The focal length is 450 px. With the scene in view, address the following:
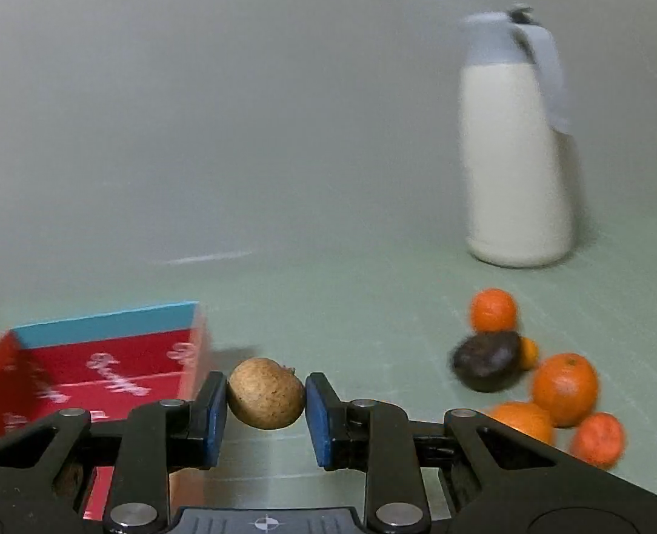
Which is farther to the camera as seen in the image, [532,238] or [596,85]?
[596,85]

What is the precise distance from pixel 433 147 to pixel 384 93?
0.091 m

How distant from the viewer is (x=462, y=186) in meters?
0.567

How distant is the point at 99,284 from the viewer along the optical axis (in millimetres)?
598

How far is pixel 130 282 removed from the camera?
59.8 cm

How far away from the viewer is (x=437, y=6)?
498 mm

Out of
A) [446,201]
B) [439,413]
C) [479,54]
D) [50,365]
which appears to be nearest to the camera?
[439,413]

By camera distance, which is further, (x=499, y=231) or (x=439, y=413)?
(x=499, y=231)

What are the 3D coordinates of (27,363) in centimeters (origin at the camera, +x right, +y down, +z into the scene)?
(-24.7, 8.1, 31.0)

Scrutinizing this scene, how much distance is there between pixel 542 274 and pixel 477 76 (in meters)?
0.216

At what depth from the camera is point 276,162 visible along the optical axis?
555 mm

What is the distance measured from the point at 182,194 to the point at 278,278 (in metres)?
0.172

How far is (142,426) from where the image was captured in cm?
8.6

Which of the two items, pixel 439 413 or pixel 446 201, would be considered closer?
pixel 439 413

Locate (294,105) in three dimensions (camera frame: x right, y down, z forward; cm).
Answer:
(-3.9, -19.9, 53.4)

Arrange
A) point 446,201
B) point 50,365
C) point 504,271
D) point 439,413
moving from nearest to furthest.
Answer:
point 439,413
point 50,365
point 504,271
point 446,201

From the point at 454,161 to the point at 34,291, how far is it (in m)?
0.643

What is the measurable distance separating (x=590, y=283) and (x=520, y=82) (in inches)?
8.28

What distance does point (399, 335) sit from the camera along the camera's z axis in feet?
1.221

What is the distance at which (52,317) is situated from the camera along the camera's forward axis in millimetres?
487

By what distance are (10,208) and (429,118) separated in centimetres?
61.3

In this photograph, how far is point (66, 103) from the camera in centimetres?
51.9

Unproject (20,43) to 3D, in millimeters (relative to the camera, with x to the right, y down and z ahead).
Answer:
(-432, -331, 486)
